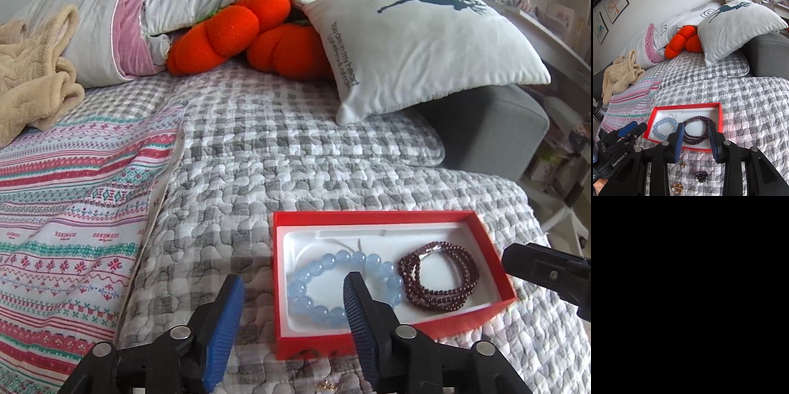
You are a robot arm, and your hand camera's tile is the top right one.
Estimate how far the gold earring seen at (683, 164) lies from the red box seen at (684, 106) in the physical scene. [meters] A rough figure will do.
0.14 meters
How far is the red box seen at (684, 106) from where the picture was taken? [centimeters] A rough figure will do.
21 centimeters
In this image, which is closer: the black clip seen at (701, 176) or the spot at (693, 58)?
The black clip seen at (701, 176)
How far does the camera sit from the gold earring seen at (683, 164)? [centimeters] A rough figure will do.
17 centimeters
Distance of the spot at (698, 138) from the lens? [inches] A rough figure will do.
7 inches
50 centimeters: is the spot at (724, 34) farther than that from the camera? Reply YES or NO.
NO
